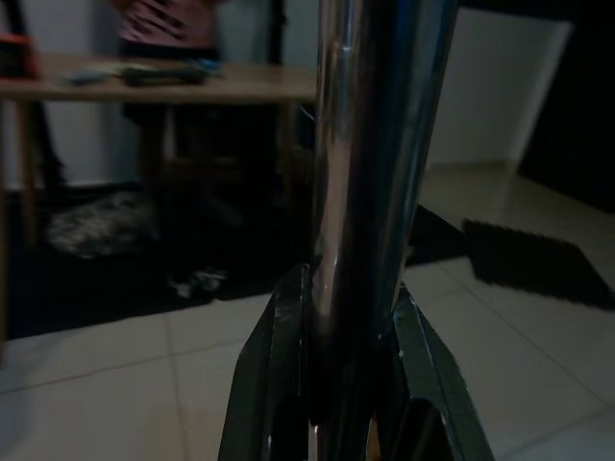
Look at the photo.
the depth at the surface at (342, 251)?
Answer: It's roughly 65 millimetres from the lens.
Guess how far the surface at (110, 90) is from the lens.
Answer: Roughly 776 millimetres.
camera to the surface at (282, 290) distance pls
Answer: It's about 83 millimetres away.
